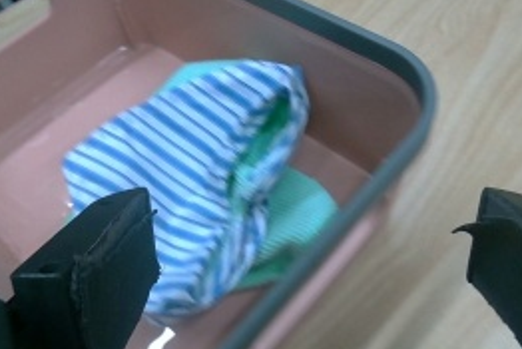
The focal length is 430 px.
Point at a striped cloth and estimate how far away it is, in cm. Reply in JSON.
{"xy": [190, 160], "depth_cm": 22.0}
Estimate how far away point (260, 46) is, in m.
0.248
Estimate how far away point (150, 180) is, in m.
0.223
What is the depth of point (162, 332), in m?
0.228
